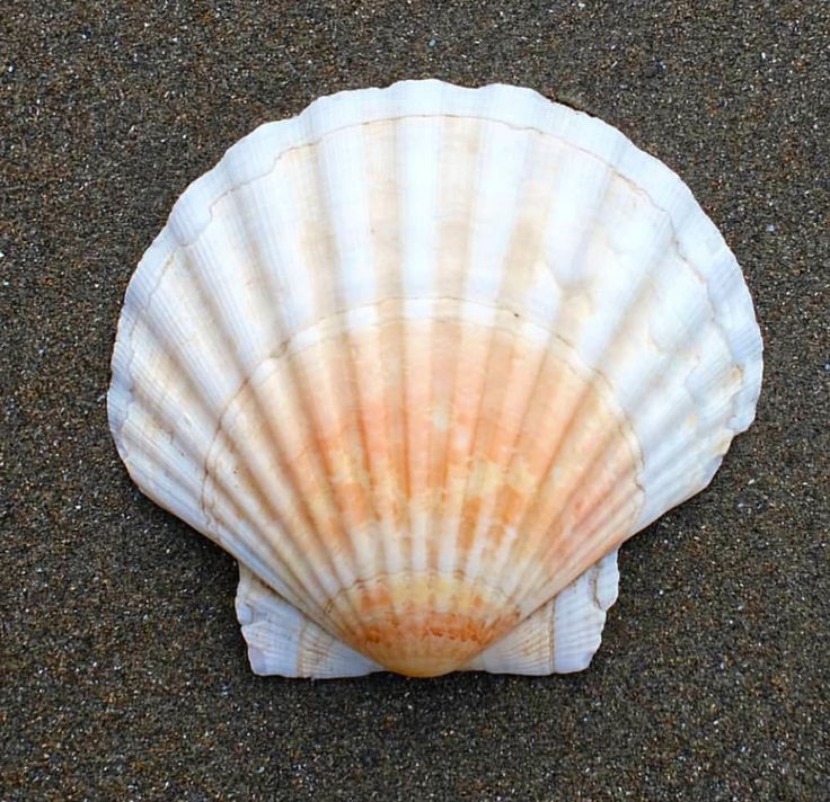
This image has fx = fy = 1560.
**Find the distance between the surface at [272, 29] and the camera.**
about 0.31 metres

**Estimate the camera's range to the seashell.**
about 0.28 metres

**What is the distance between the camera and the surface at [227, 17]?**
about 0.31 metres

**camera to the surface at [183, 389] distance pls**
about 0.29 metres

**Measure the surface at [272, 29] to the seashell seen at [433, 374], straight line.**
about 0.08 metres

